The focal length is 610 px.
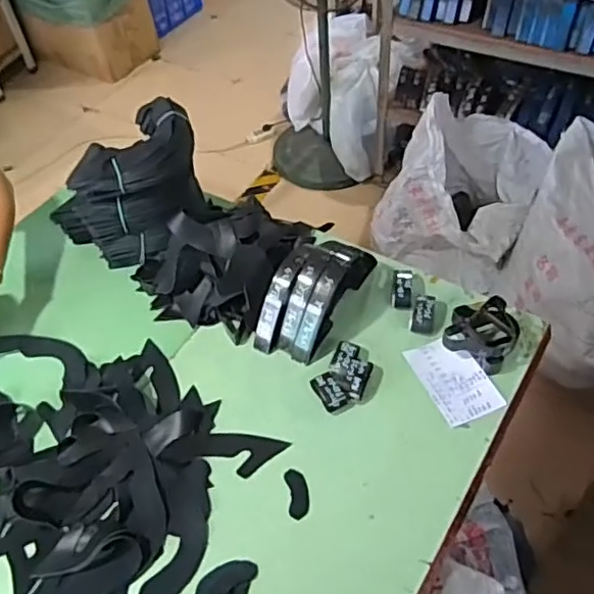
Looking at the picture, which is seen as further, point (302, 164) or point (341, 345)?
point (302, 164)

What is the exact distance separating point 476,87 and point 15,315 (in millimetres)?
1515

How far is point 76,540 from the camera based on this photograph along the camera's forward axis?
848 millimetres

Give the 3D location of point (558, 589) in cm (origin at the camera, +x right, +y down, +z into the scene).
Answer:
(59.9, 67.0, 138.5)

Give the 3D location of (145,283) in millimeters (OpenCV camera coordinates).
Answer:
(-280, -25, 1133)

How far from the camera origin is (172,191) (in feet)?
3.649

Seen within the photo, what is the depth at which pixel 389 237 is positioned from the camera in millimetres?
1852

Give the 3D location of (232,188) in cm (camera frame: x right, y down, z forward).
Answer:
(-27.7, -46.4, 262.7)

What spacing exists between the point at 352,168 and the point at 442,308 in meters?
1.357

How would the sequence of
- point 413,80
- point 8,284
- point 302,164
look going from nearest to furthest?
point 8,284 < point 413,80 < point 302,164

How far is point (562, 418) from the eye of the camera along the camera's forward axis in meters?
1.692

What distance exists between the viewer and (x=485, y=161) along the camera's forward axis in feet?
6.164

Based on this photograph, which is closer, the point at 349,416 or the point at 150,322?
the point at 349,416

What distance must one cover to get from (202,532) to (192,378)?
0.874 feet

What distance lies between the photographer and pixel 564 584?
4.568ft

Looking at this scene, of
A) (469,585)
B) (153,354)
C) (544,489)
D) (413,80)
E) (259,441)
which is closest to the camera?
(469,585)

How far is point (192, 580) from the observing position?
805 millimetres

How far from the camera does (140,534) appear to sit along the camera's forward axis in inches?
33.22

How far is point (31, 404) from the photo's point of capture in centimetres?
100.8

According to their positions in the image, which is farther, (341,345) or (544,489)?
(544,489)

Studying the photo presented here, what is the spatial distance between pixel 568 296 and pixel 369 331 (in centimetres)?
77.3

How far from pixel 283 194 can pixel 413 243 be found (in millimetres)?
768

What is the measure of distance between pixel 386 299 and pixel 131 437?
0.497m
